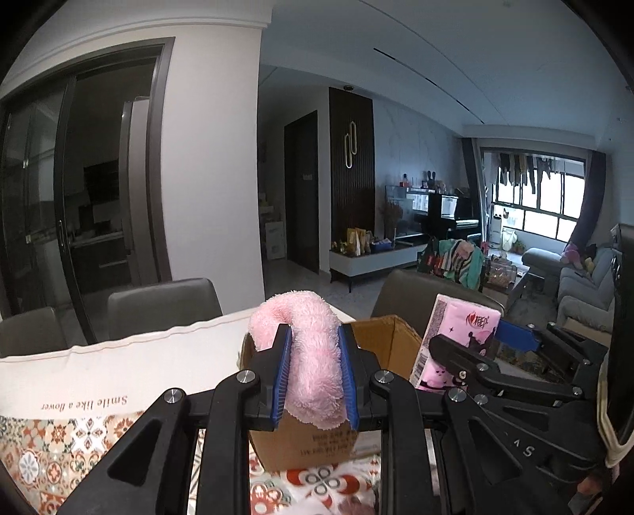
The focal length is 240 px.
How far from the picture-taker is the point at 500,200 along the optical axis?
13.083 feet

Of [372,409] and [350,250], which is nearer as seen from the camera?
[372,409]

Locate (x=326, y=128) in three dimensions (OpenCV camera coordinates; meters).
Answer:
(0.137, -1.589, 2.423)

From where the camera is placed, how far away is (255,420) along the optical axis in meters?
0.063

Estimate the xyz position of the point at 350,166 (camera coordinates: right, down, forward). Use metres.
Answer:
(0.414, -1.164, 2.559)

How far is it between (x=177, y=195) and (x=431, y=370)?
141.4cm

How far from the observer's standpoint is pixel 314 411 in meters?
0.095

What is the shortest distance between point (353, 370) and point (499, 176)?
224.33 inches

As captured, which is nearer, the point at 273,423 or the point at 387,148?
the point at 273,423

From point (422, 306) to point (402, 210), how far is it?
9.481 ft

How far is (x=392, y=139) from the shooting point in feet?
9.334

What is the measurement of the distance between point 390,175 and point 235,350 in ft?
10.095

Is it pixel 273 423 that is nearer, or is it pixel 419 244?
pixel 273 423

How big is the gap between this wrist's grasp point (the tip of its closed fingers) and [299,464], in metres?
0.241

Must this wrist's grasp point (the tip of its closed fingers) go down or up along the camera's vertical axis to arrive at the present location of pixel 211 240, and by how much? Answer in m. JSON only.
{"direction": "up", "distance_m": 0.207}

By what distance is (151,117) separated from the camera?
0.944 metres

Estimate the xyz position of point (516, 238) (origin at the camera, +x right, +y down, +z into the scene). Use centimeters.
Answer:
(444.2, -69.4, 397.0)

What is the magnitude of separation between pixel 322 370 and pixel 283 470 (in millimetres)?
270

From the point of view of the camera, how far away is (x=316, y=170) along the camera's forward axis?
279.7 centimetres

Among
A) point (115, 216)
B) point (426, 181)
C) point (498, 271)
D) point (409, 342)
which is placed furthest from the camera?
point (426, 181)

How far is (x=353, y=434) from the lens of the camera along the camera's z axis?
22.6 cm

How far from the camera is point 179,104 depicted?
99.7cm

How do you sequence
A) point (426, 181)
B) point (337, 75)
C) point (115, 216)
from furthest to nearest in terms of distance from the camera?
point (426, 181)
point (115, 216)
point (337, 75)

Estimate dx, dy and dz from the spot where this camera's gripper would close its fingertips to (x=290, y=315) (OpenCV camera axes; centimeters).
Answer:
(-1.3, -0.9, 0.5)

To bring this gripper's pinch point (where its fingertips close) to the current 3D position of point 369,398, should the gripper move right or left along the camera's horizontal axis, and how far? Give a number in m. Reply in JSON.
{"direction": "right", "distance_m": 0.018}

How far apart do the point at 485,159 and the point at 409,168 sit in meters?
2.234

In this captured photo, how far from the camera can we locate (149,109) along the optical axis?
0.933 m
